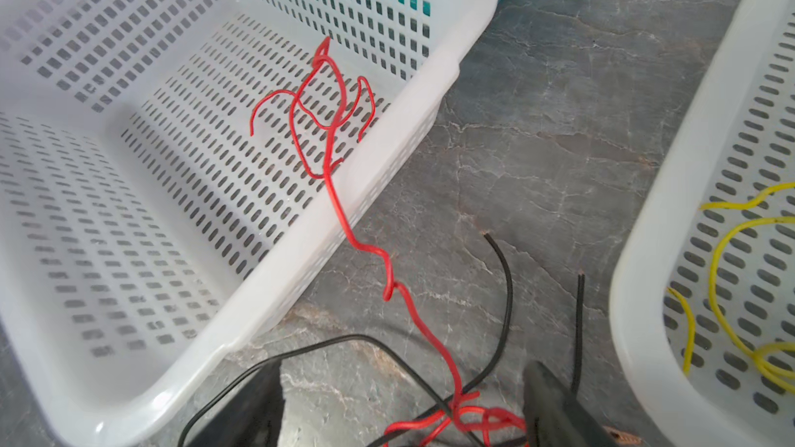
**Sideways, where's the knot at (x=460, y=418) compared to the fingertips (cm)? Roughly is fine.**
3 centimeters right.

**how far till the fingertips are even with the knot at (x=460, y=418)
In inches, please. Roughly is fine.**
2 inches.

